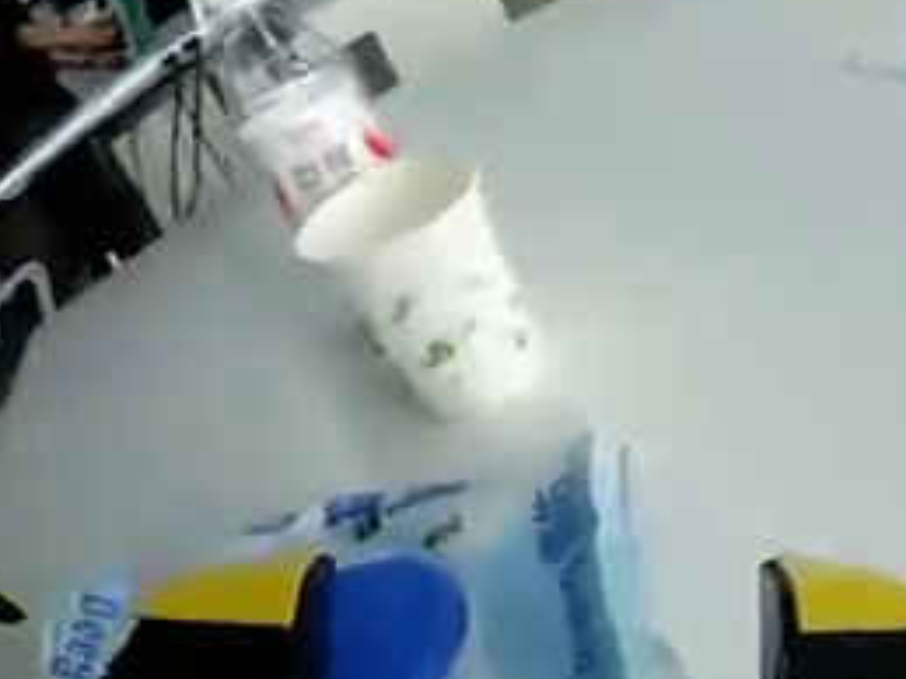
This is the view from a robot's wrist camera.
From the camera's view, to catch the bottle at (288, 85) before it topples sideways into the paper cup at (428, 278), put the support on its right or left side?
right
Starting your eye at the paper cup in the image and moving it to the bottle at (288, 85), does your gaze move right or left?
left
